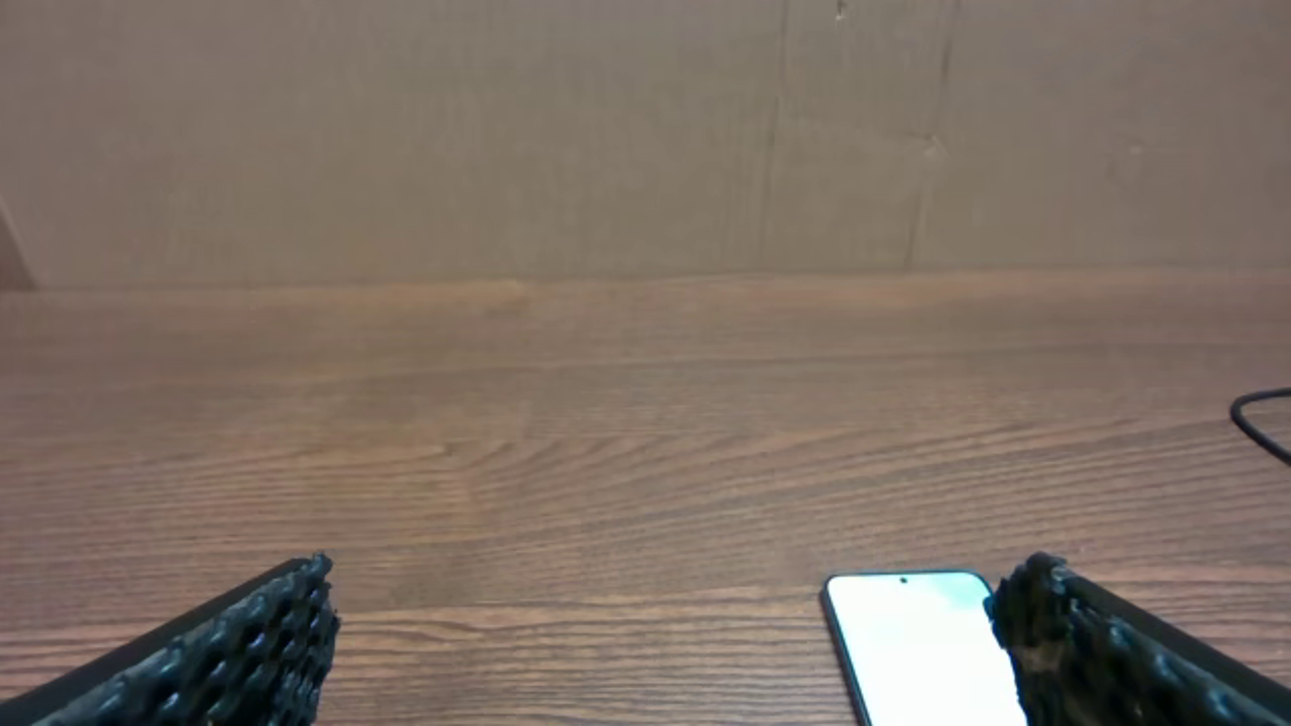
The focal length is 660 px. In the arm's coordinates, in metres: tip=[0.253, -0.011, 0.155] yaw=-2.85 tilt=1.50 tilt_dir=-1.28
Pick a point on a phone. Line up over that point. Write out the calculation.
Phone: pixel (920, 656)
Spot straight below the gripper: below the picture
Offset right in the picture ≈ 0.116 m
Offset up in the picture ≈ 0.106 m
Picture right, in the arm's axes = (cos(yaw), sin(yaw)) = (cos(-2.85), sin(-2.85)) = (-0.958, -0.287)
Picture up, in the arm's axes = (-sin(yaw), cos(yaw)) = (0.287, -0.958)
Move = offset right × picture right + offset up × picture up = 0.116 × (-0.958, -0.287) + 0.106 × (0.287, -0.958) = (-0.081, -0.135) m
Target = tip + move = (0.253, -0.011) + (-0.081, -0.135) = (0.172, -0.146) m
Length of the move = √((-0.081)² + (-0.135)²) = 0.157 m
Lined up before moving (within 0.02 m)? 0.157 ≥ 0.02, so no
